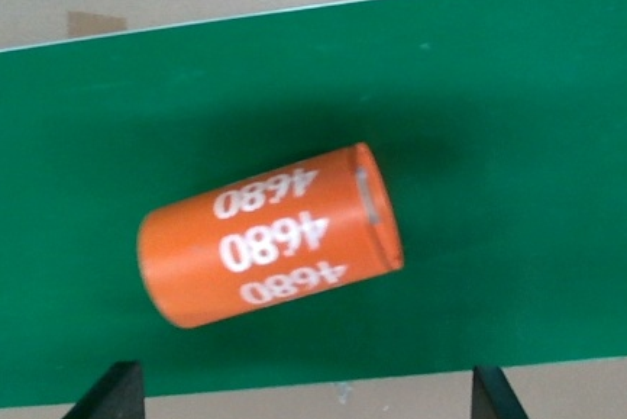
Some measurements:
Q1. How much further along its pointing direction must the tool tip go to reach the level of the orange cylinder in millimetres?
A1. 13

Q2. The green tray at (588, 138) on the left side of the tool?
A2. nope

Q3. how far do the fingers have to go forward to get to the green tray at (588, 138)
Report lengths in millimetres.
A3. 47

Q4. What would it take, sideways and vertically, for the arm to point at the orange cylinder in millimetres?
A4. left 2, up 43

